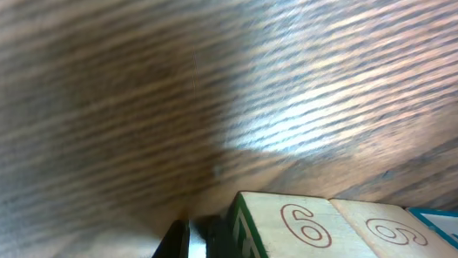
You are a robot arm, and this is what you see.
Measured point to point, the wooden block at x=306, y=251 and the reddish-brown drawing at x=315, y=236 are 0.7 centimetres apart.
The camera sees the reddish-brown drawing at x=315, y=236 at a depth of 7.6 centimetres.
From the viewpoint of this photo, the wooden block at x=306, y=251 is 7.1 centimetres away.
